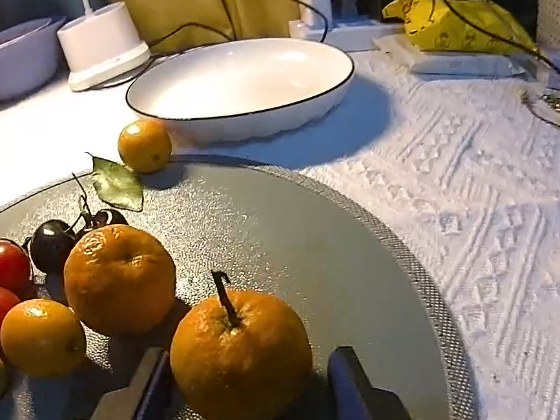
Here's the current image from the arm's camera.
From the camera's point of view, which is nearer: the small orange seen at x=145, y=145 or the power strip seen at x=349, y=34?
small orange

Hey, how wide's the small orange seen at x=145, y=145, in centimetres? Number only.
3.2

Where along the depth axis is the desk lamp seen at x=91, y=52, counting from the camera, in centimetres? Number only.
40.7

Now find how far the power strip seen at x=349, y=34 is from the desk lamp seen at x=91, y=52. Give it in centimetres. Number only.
29.7

